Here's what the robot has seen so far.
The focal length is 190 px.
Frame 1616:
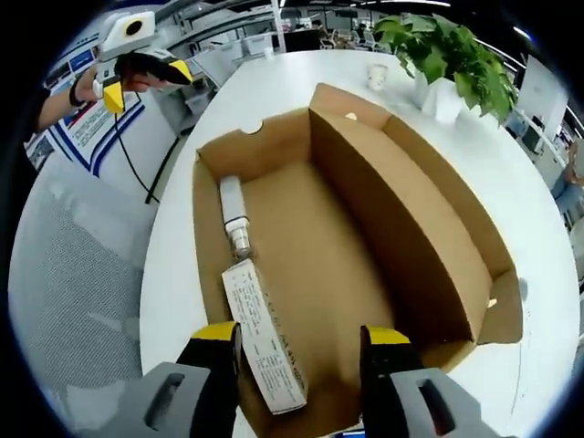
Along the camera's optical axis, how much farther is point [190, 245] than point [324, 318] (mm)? My estimate is 59 millimeters.
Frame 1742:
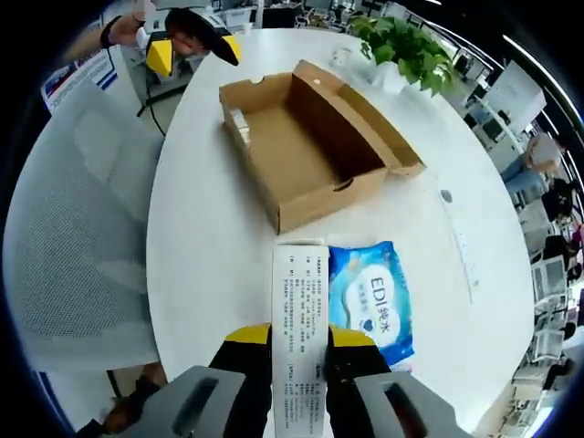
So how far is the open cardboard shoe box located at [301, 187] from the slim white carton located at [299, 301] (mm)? Roughly 232 millimeters.
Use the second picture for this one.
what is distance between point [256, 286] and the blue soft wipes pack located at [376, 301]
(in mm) Close to 155 millimeters.
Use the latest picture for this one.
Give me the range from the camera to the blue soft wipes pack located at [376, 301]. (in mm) I'd say 220 millimeters.
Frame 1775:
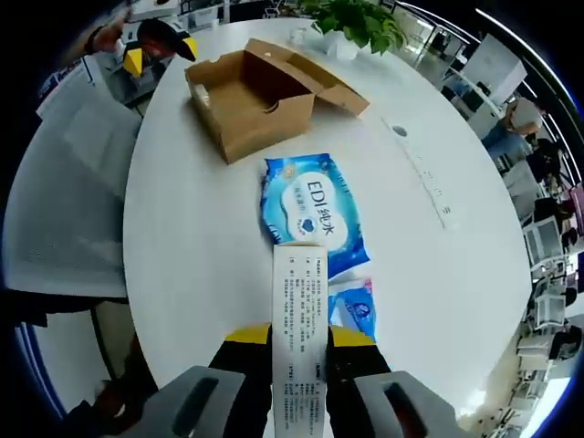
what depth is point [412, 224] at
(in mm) Estimated at 295 millimeters.
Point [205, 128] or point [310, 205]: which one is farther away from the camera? My answer is point [205, 128].
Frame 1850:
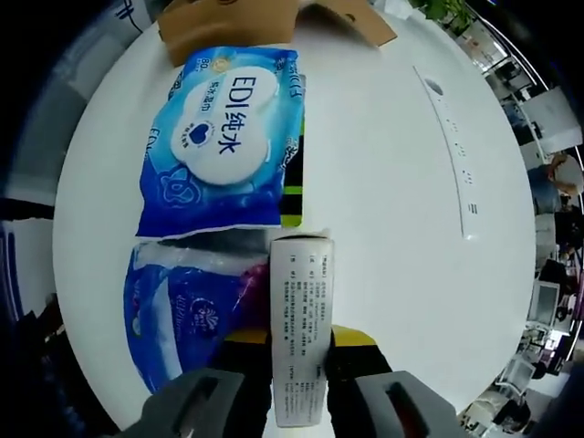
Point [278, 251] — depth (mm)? Estimated at 87 millimeters.
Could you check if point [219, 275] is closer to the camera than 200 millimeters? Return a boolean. True
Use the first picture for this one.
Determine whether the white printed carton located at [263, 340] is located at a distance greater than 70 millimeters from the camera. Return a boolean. True
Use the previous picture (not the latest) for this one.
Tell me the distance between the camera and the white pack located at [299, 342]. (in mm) 81 millimeters from the camera.
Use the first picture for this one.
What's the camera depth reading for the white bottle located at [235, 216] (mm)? About 210 millimeters.
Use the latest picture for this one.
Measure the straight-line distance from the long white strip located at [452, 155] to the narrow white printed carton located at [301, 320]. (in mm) About 266 millimeters.
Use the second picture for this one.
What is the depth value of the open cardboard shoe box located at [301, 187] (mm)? Somewhere near 295 millimeters.
